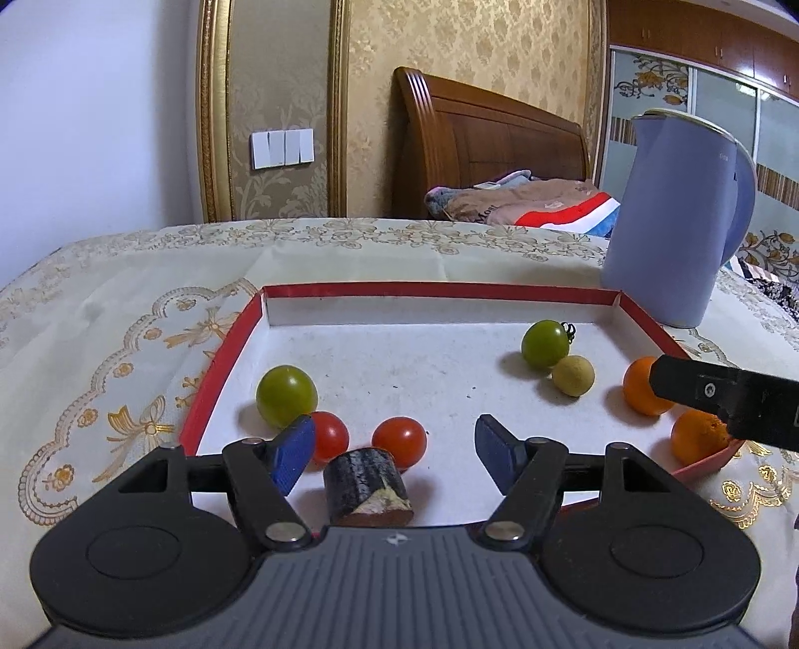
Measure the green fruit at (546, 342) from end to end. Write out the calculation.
Physical size ~ 3.5 cm
Endpoints: (540, 369), (552, 320)
Size in the image = sqrt((552 - 540)**2 + (369 - 320)**2) = 50 px
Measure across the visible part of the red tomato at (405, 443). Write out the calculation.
Physical size ~ 2.6 cm
Endpoints: (382, 422), (421, 457)
Size in the image = sqrt((421 - 382)**2 + (457 - 422)**2) = 52 px
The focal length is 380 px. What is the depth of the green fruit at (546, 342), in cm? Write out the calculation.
Distance = focal length * physical size / size in the image = 380 * 3.5 / 50 = 26.6 cm
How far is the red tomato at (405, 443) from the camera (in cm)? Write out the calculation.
Distance = focal length * physical size / size in the image = 380 * 2.6 / 52 = 19.0 cm
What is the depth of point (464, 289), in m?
0.294
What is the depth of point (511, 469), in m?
0.100
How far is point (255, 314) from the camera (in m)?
0.258
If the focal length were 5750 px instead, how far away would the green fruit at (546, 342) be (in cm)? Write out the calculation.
Distance = focal length * physical size / size in the image = 5750 * 3.5 / 50 = 402.5 cm
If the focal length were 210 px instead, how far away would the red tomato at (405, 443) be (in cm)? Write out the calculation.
Distance = focal length * physical size / size in the image = 210 * 2.6 / 52 = 10.5 cm
